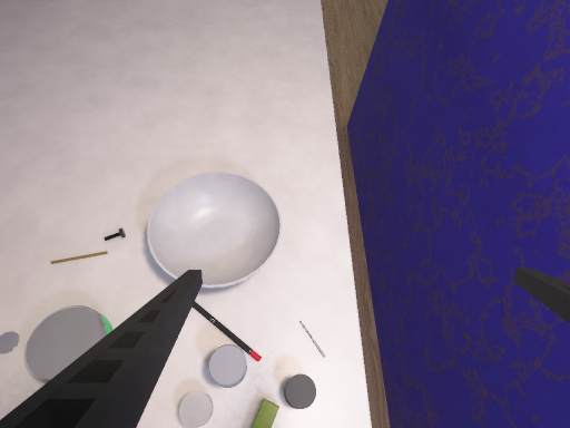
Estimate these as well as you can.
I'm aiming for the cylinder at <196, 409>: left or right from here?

left

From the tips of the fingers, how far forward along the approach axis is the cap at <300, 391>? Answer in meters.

0.200 m

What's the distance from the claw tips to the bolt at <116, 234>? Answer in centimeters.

44.9 cm

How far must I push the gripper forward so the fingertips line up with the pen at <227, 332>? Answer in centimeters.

25.9 cm

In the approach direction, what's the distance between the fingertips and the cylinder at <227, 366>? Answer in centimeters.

20.5 cm

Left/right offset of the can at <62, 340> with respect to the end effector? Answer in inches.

left 10.9 in

